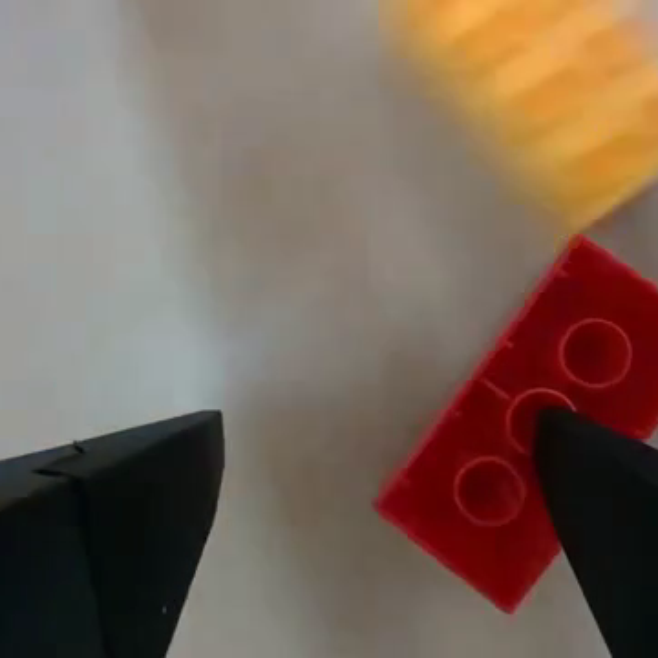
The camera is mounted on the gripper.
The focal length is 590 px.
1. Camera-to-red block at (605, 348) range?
Roughly 10.8cm
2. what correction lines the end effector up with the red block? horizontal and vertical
4.1cm right, 1.6cm up
